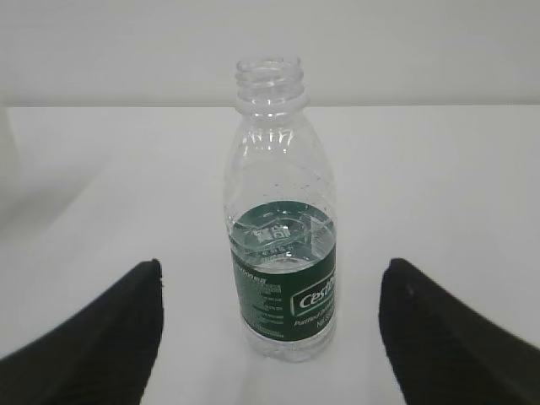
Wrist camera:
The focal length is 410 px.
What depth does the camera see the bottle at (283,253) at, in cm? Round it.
The camera is 20 cm from the bottle at (283,253).
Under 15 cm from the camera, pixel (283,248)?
No
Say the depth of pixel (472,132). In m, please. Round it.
Pixel (472,132) sits about 0.45 m away.
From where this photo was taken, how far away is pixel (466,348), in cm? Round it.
It's roughly 7 cm from the lens.
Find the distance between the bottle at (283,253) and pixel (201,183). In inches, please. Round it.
Straight line: 9 in.
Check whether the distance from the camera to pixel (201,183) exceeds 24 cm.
Yes
